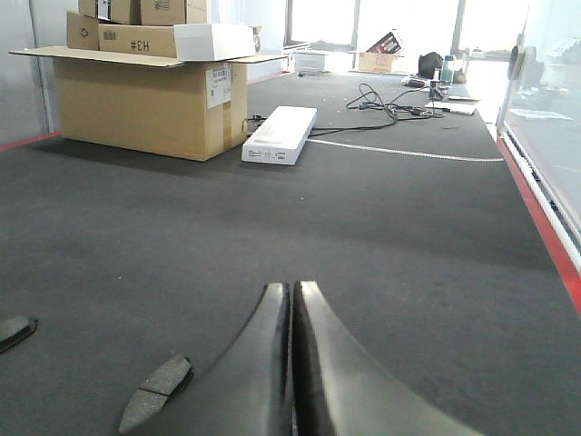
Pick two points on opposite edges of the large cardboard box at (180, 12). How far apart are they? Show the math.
Physical size: about 16.8 cm
Endpoints: (141, 12), (209, 12)
Apparent size = 209 - 141 = 68 px
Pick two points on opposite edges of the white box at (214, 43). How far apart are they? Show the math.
Physical size: about 7.3 cm
Endpoints: (214, 24), (214, 60)
Apparent size = 60 - 24 = 36 px
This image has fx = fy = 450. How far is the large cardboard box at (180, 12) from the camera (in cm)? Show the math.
Depth = focal length * physical size / apparent size = 450 * 16.8 / 68 = 111.2 cm
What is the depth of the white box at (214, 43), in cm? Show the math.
Depth = focal length * physical size / apparent size = 450 * 7.3 / 36 = 91.2 cm
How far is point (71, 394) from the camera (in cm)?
43.7
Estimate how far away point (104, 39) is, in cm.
115.7
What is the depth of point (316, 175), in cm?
109.3
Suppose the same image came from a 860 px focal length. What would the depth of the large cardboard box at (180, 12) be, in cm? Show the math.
Depth = focal length * physical size / apparent size = 860 * 16.8 / 68 = 212.5 cm
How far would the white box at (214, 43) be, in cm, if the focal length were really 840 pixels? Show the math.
Depth = focal length * physical size / apparent size = 840 * 7.3 / 36 = 170.3 cm
